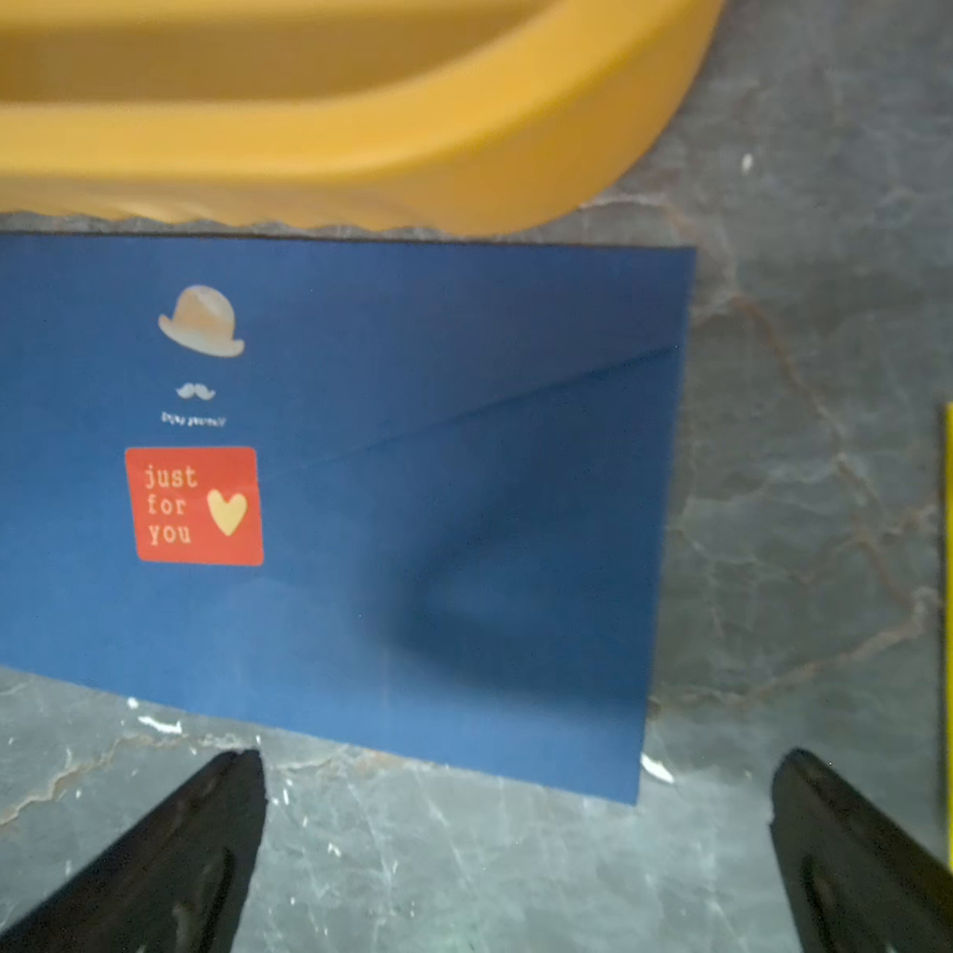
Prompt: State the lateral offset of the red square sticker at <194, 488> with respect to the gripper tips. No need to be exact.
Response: 0.08 m left

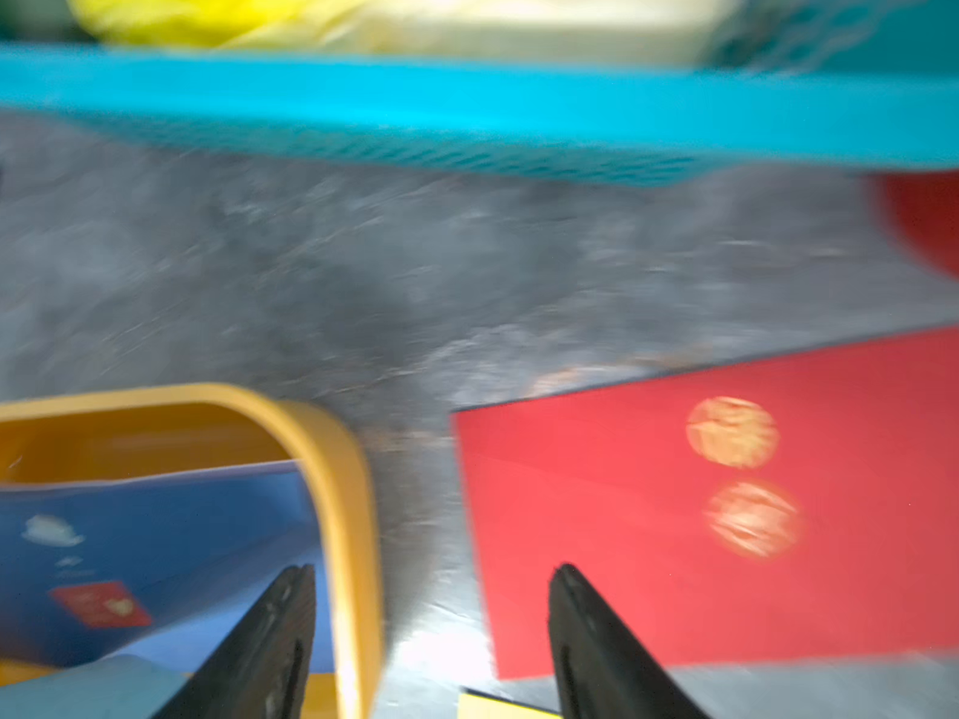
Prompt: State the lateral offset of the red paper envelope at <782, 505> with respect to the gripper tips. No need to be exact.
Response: 0.14 m right

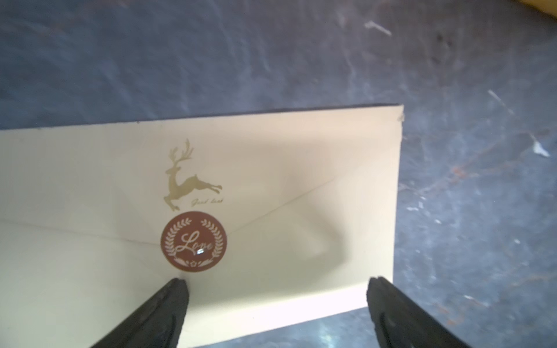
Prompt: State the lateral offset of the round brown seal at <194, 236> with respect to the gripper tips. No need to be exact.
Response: 0.04 m left

